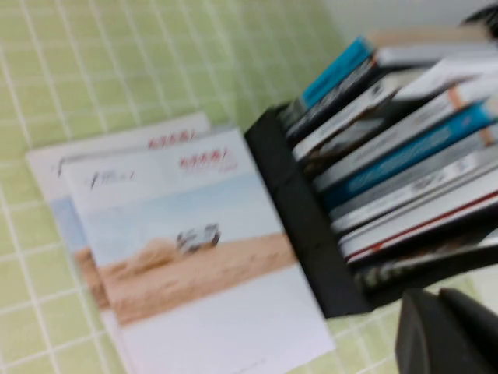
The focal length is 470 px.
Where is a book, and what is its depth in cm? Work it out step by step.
Pixel: (205, 278)
Edges: (107, 292), (283, 229)
Size in pixels = sqrt((283 - 107)^2 + (292 - 229)^2) = 187 px
Actual size: about 21.4 cm
Distance from the camera = focal length * actual size / size in pixels = 470 * 21.4 / 187 = 53.8 cm
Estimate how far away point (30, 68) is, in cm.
51.5
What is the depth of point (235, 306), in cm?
51.1
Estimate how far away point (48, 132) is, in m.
0.500
